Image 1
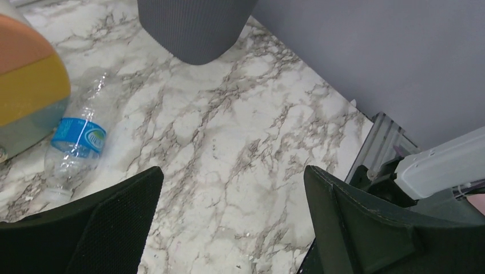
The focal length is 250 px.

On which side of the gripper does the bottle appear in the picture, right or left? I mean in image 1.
left
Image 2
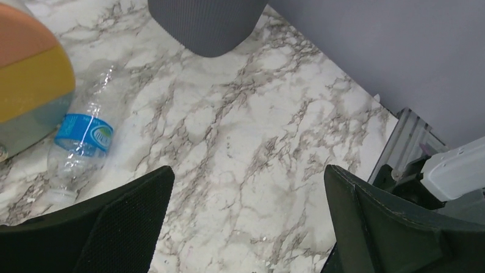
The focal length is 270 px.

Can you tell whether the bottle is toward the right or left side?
left
